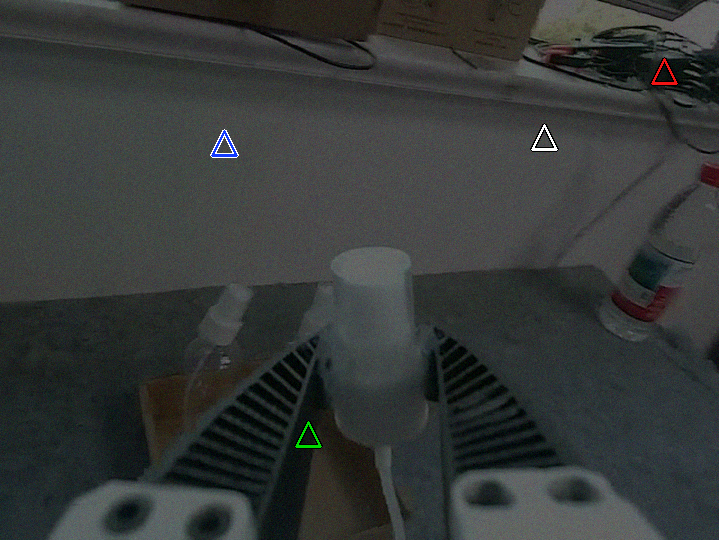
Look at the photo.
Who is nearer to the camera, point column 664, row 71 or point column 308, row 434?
point column 308, row 434

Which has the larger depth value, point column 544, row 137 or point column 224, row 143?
point column 544, row 137

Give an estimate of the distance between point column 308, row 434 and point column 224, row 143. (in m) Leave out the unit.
0.389

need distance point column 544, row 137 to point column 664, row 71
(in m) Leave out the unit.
0.185

